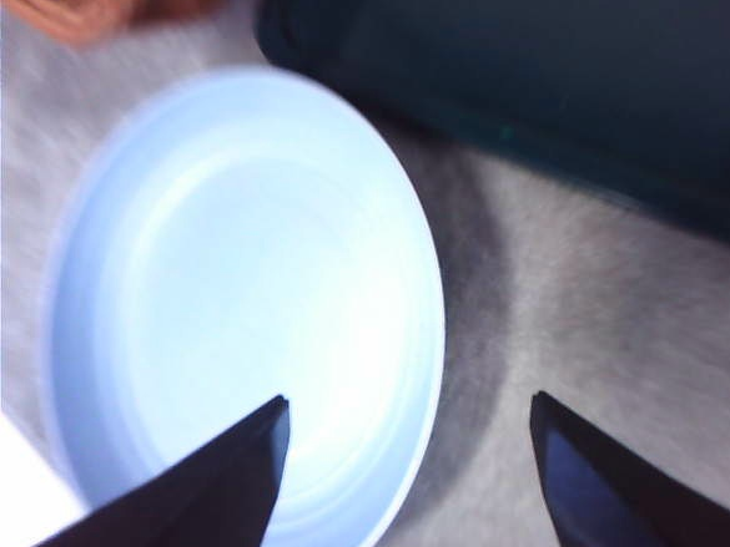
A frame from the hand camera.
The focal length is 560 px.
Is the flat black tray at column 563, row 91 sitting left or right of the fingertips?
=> Right.
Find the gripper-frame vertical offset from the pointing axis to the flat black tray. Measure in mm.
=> Up: 62 millimetres.
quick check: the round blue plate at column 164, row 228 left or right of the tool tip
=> Left.
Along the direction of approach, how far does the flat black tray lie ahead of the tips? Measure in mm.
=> 84 millimetres.
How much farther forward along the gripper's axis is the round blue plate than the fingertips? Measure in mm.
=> 147 millimetres.
